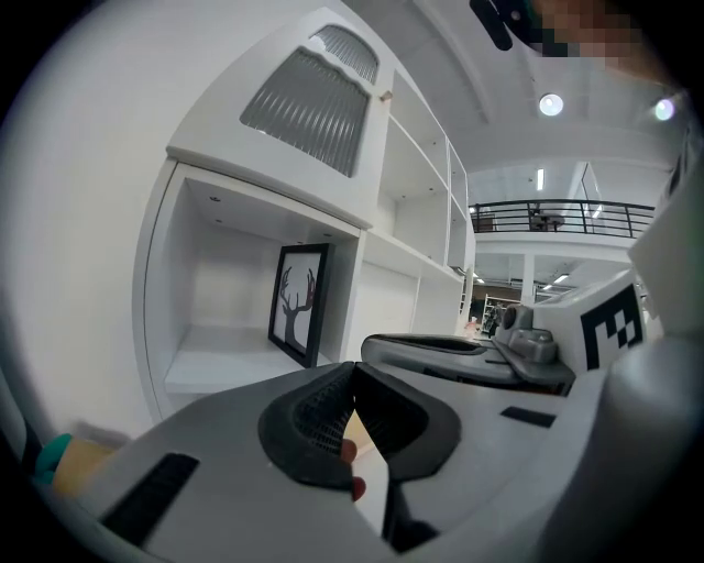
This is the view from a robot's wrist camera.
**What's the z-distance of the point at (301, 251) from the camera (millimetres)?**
293

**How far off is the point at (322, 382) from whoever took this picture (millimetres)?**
78

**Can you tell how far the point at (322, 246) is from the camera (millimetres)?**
260

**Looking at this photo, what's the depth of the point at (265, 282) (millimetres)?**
395

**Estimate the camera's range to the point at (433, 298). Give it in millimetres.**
842

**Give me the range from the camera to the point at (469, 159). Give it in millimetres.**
3520

